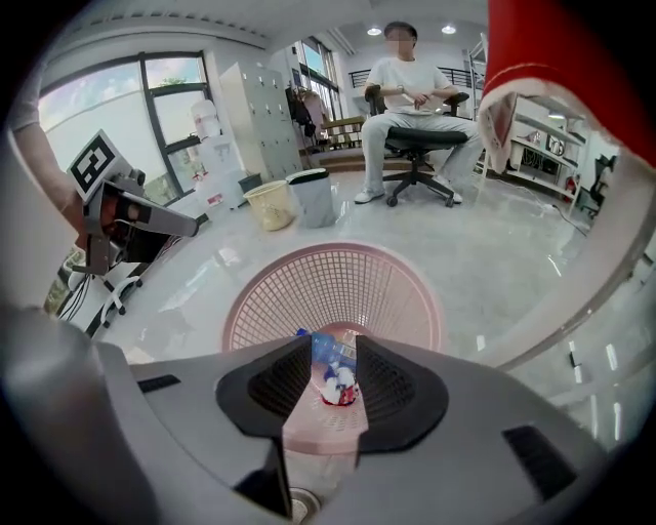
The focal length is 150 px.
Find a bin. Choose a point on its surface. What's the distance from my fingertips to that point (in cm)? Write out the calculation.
Where the fingertips would meet: pixel (321, 333), depth ~ 10.7 cm
Bin: pixel (311, 185), depth ~ 67.9 cm
Ahead = object depth - fingertip depth = 67.9 - 10.7 = 57.2 cm
Right of the fingertips ~ -8.8 cm
Down from the fingertips ~ -40.7 cm
Straight-line distance = sqrt(ahead**2 + right**2 + down**2) = sqrt(57.2**2 + (-8.8)**2 + (-40.7)**2) = 70.8 cm
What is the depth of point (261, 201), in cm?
78.0
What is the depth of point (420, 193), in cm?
107.1
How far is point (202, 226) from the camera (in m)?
1.473
